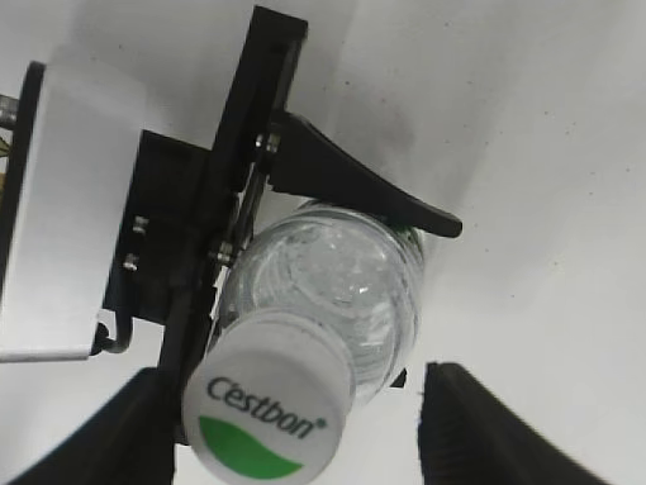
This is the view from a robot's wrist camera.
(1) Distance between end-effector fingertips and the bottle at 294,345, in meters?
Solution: 0.016 m
